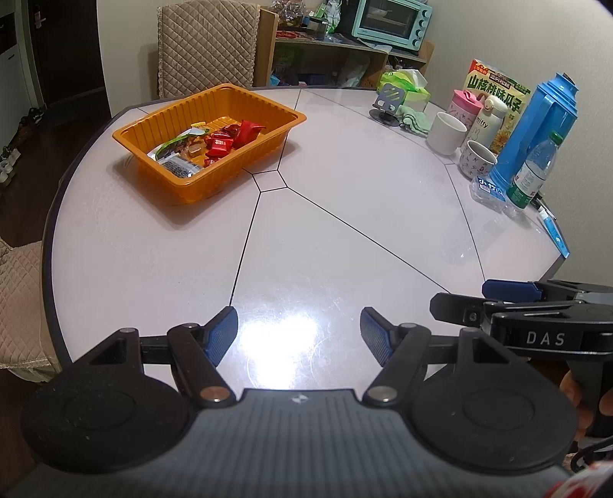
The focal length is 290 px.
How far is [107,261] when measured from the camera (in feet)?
1.041

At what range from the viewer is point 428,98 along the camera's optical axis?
715 mm

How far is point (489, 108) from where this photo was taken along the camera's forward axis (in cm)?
53.1

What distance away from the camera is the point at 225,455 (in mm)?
41

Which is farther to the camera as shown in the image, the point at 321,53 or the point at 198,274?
the point at 321,53

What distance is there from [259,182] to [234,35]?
967 millimetres

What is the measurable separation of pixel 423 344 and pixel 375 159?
52.0 cm

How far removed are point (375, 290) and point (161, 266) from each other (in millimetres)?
277

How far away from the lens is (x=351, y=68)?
1.317 m

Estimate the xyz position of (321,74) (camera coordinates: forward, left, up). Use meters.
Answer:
(1.398, -0.119, 0.935)

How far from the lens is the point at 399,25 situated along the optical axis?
3.630 feet

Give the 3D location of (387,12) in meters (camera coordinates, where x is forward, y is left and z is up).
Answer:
(1.043, -0.440, 1.158)

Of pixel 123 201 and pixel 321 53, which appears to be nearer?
pixel 123 201

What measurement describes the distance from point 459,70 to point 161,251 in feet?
5.002

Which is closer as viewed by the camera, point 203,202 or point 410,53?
point 203,202

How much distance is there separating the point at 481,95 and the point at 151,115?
0.841 meters

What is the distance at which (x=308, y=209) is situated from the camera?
0.430 m

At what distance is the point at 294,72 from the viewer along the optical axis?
1373mm

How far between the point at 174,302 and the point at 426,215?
422 mm

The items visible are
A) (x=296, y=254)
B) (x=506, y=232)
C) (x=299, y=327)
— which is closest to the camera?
(x=299, y=327)

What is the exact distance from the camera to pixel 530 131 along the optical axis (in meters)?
0.449

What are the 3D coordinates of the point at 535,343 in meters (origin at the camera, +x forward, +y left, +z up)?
(0.093, -0.110, -0.047)

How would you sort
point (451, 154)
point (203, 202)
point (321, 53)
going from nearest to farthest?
point (203, 202)
point (451, 154)
point (321, 53)
